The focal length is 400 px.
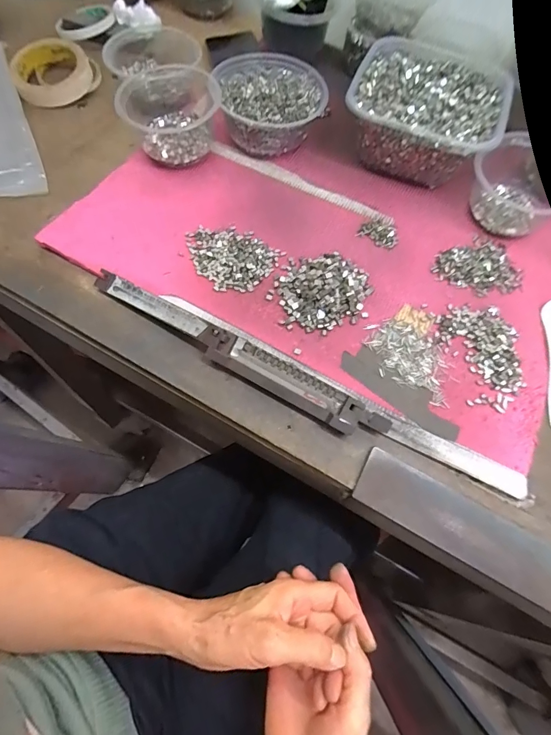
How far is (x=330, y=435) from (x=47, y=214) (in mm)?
380

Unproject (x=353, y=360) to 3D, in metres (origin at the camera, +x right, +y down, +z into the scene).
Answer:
(0.075, -0.007, 0.383)

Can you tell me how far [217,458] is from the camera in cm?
57.9

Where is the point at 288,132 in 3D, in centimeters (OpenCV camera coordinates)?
(1.5, -26.8, 45.5)

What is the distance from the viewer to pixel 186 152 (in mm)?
457

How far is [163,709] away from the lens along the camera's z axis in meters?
0.36

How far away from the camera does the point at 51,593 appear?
30.2 cm

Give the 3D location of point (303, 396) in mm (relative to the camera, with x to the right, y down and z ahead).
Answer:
(25, 26, 357)

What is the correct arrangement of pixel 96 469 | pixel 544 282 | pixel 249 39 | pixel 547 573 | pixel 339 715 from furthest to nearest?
pixel 96 469 → pixel 249 39 → pixel 544 282 → pixel 547 573 → pixel 339 715

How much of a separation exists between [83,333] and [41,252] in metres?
0.11

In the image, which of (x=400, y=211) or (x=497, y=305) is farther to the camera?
(x=400, y=211)

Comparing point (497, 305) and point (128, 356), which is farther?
point (497, 305)

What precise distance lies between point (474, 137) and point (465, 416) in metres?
0.31

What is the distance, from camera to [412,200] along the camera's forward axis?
483mm

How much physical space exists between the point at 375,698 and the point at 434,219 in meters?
0.96

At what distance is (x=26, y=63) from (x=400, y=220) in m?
0.53

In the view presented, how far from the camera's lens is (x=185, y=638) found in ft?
0.93

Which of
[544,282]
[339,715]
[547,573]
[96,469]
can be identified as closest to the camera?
[339,715]

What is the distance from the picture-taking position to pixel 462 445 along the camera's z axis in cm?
35.1

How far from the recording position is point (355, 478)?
0.34 meters

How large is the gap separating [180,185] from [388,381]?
12.55 inches

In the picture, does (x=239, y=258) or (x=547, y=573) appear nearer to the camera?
(x=547, y=573)

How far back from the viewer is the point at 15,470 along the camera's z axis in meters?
0.66
